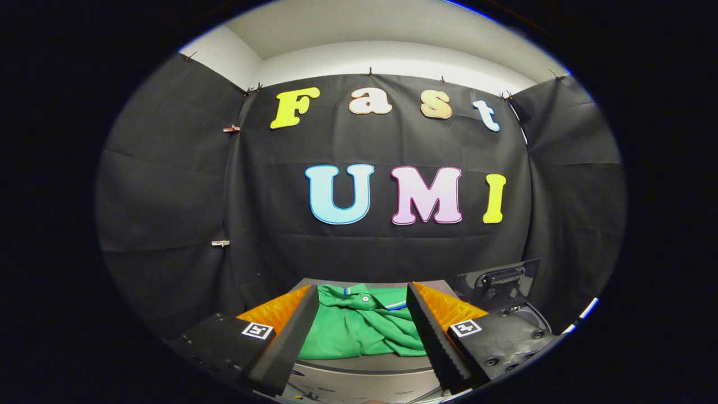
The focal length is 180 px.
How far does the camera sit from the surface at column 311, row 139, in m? 0.884 m.
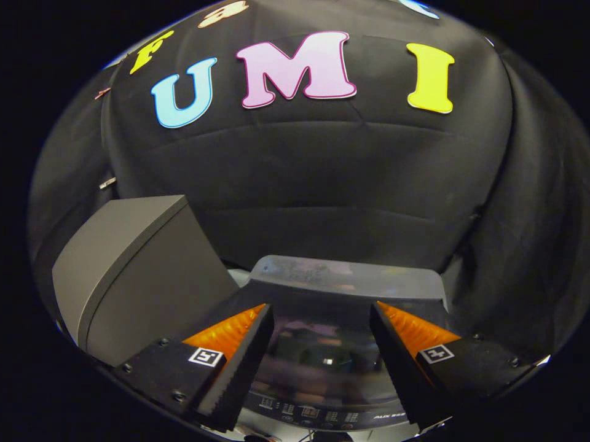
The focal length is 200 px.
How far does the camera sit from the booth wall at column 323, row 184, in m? 0.681 m.
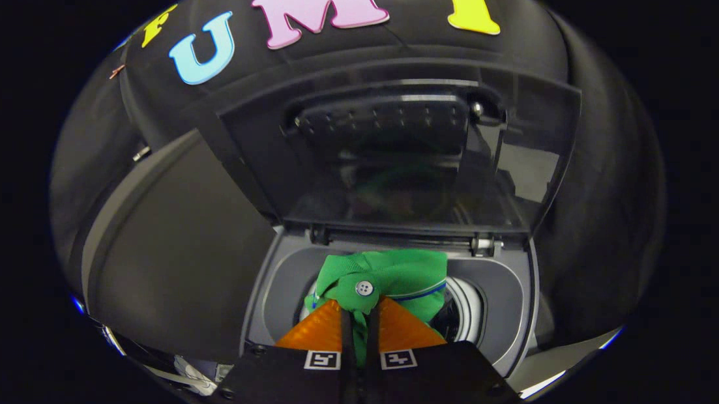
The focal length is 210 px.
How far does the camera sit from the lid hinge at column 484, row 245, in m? 0.238 m.
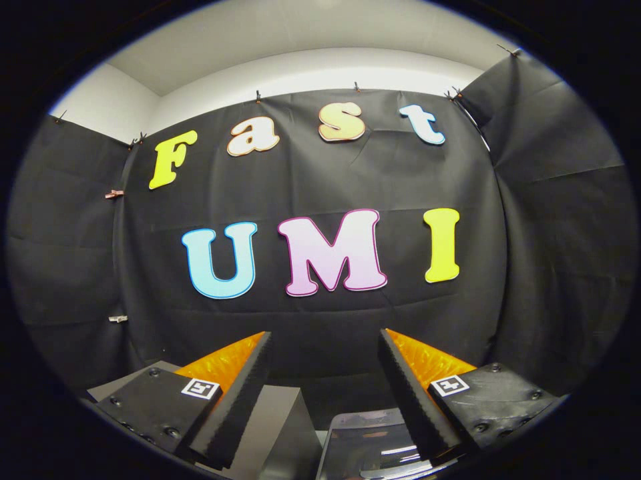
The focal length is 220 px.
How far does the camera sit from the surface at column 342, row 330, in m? 0.741 m.
